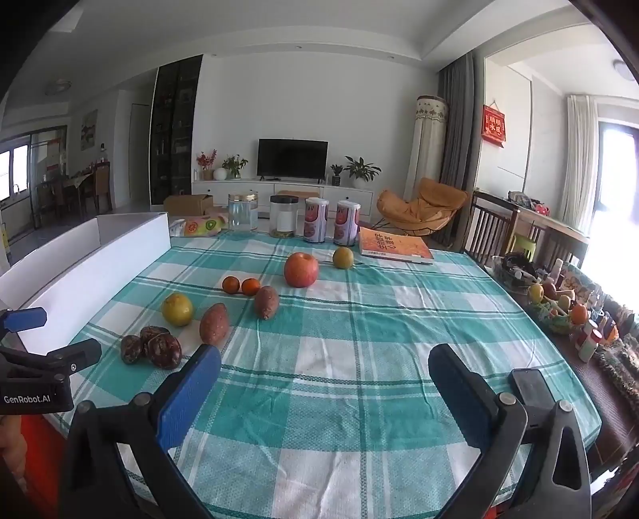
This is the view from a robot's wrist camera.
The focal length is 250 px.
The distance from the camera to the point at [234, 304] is 15.4 in.
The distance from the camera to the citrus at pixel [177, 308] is 12.1 in.
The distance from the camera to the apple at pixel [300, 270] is 17.6 in.
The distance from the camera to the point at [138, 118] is 113.2 in.
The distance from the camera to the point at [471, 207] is 82.0 in.
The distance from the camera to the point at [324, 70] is 90.4 in.
